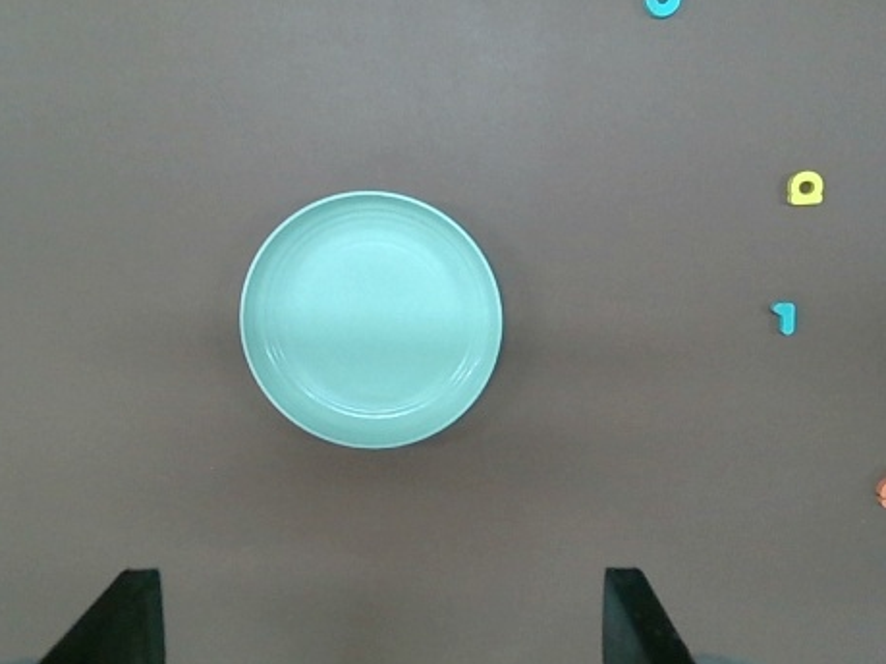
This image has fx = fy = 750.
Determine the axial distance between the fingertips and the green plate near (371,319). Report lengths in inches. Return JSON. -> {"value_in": 16.6}
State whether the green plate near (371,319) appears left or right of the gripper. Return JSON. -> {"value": "left"}
